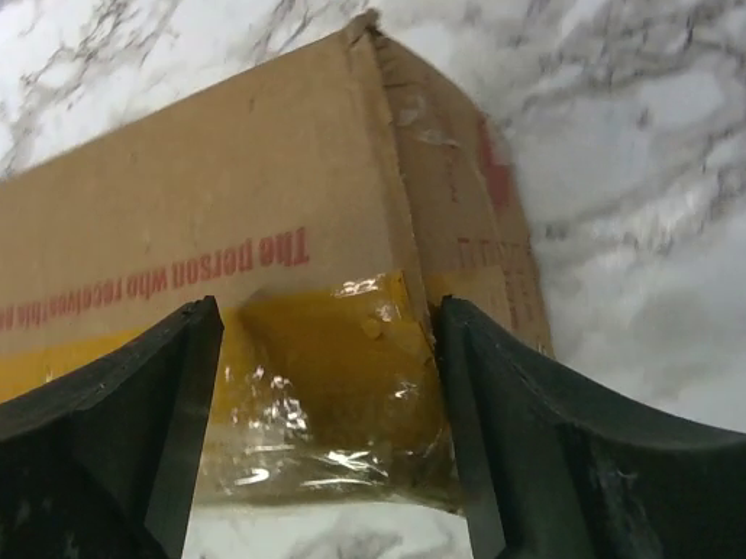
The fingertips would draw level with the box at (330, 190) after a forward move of 0.027 metres.
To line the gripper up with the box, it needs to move 0.002 metres to the right.
